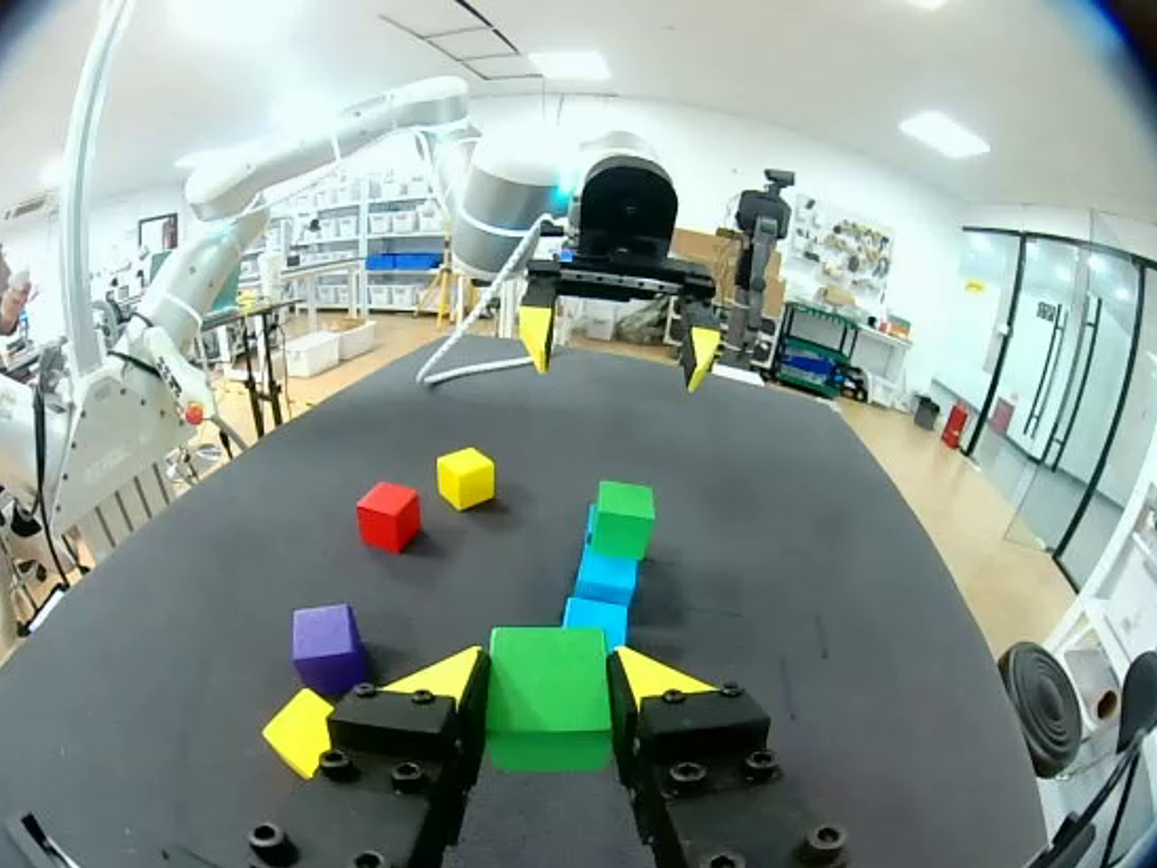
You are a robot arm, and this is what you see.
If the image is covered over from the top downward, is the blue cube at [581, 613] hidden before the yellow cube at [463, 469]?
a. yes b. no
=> b
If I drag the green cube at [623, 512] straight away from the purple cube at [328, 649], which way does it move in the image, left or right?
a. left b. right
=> b
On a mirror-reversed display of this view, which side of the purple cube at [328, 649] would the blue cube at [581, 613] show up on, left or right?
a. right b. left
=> b
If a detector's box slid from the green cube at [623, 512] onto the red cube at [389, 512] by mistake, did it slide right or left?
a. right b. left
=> b
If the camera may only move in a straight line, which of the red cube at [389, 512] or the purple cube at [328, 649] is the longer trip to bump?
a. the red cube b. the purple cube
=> a
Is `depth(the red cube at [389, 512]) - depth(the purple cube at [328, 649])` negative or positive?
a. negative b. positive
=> b
